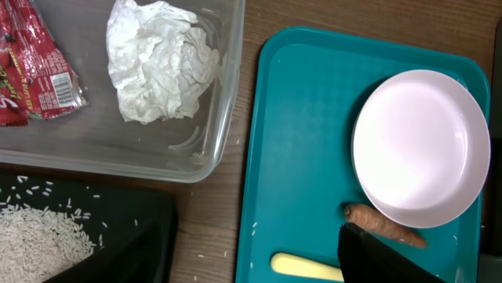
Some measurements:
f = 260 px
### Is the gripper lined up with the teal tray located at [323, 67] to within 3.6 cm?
nope

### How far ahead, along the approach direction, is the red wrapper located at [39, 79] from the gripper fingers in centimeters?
17.5

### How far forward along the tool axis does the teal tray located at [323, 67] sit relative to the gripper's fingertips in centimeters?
24.0

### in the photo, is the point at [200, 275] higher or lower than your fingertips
lower

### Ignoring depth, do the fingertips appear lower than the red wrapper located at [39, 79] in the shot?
yep

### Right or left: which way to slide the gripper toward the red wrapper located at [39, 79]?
left

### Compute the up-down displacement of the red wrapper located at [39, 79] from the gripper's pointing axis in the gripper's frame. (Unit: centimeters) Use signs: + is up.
1.9

